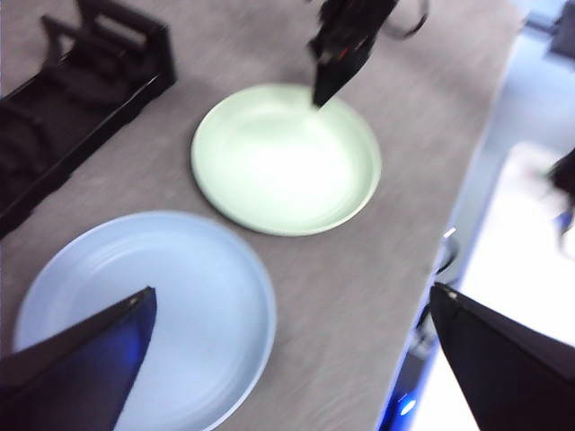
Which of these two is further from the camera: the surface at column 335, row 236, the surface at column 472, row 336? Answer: the surface at column 335, row 236
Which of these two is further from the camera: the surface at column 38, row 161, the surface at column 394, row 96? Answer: the surface at column 394, row 96
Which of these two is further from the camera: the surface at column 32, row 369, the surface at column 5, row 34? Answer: the surface at column 5, row 34
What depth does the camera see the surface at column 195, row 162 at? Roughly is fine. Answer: 43 centimeters
